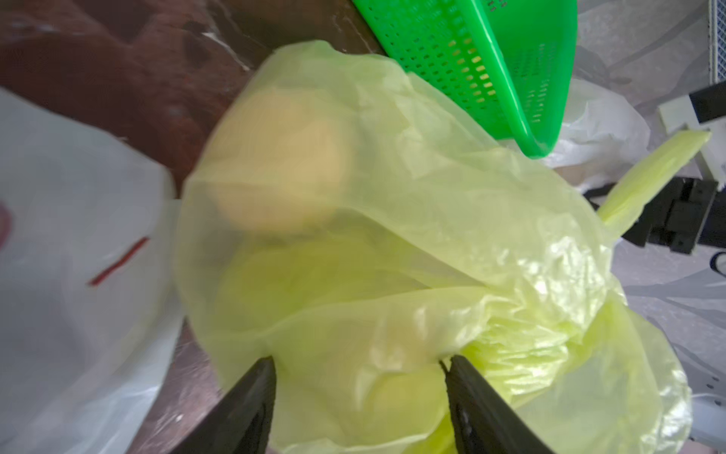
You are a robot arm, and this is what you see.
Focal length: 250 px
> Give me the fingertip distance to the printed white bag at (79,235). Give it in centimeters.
11.6 cm
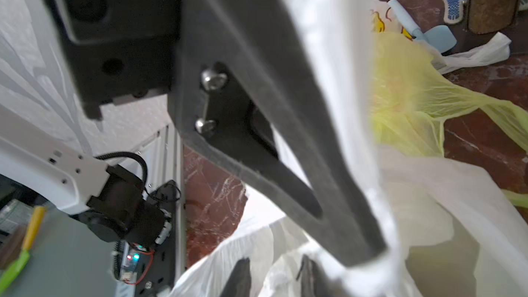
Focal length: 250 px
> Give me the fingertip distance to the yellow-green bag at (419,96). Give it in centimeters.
29.1 cm
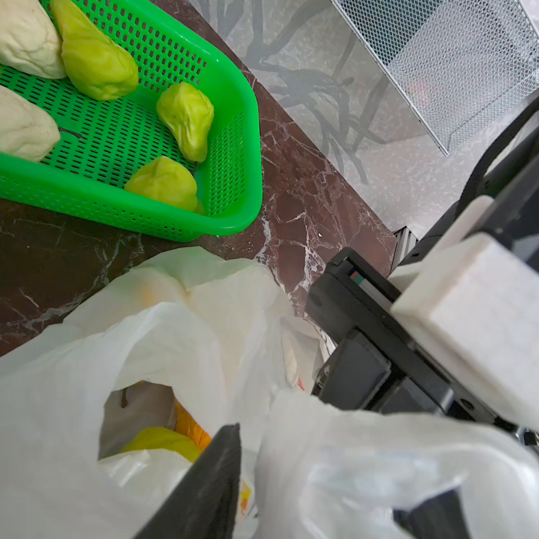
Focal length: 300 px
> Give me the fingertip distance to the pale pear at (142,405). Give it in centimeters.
25.4 cm
